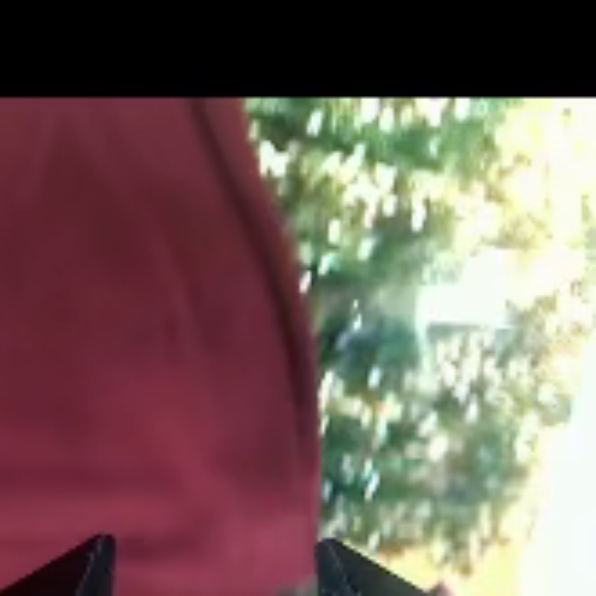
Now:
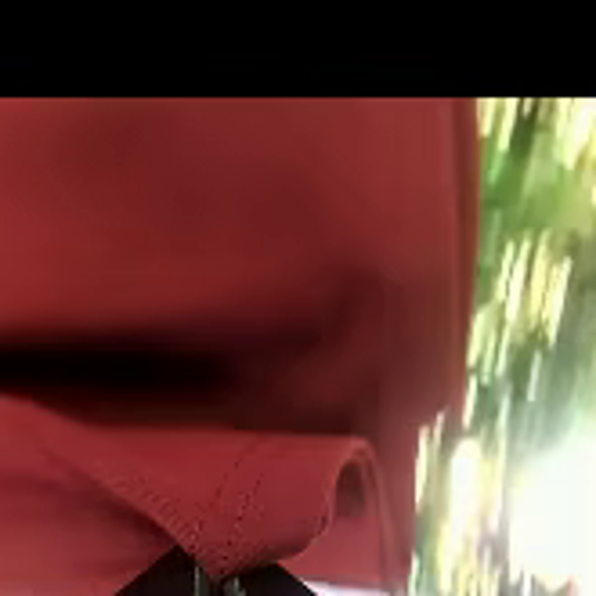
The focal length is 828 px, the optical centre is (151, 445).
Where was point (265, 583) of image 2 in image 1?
on the gripper
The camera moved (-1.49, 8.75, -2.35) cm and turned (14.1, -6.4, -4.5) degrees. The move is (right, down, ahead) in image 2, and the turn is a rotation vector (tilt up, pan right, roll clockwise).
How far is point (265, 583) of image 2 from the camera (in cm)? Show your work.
In image 1: it moves with the camera, so can't triangulate
Depth ≈ 14.4 cm
